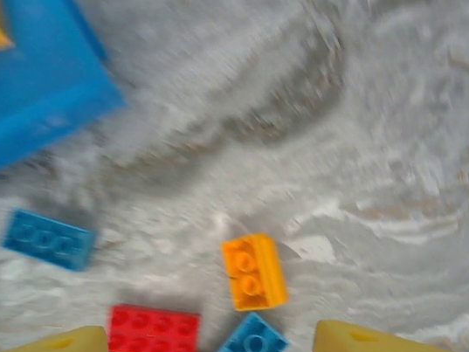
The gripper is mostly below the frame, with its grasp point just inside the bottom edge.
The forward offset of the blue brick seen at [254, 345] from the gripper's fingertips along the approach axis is 9.6 cm.
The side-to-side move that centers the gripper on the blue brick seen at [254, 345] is 3.1 cm right.
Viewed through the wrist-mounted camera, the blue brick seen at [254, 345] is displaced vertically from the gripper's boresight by 10.5 cm down.
